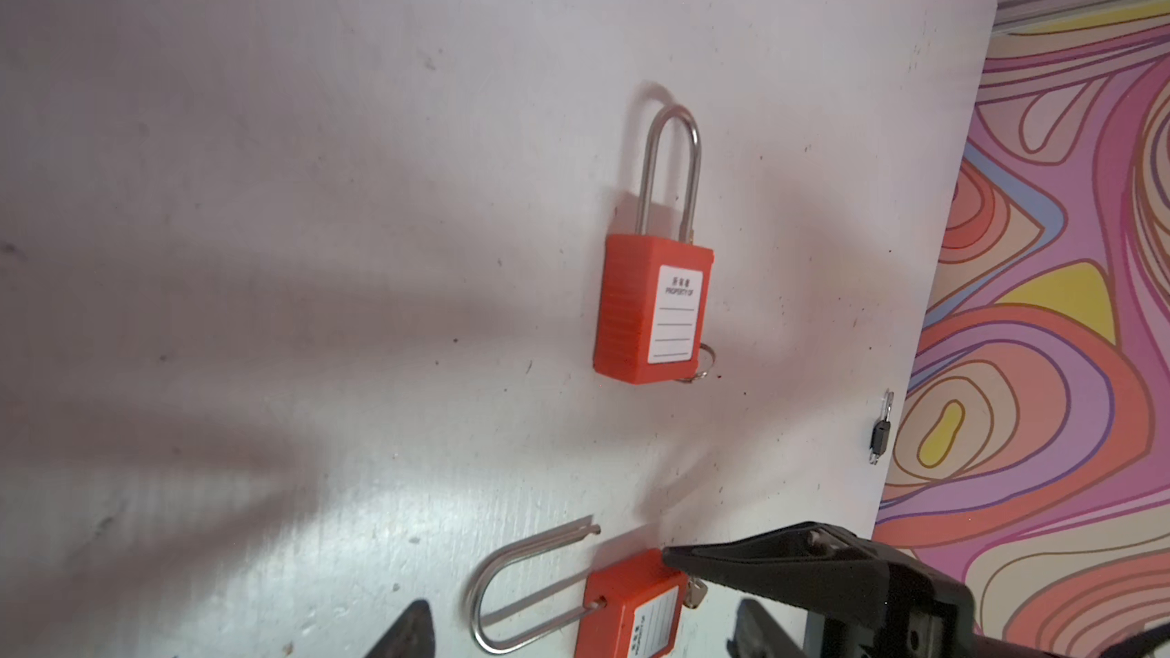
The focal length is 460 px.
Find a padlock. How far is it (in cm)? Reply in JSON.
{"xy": [656, 272], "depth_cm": 14.7}
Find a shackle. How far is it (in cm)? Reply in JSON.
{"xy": [673, 110], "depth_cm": 16.6}
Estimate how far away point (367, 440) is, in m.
0.112
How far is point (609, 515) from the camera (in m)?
0.190
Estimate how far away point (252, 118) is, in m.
0.085
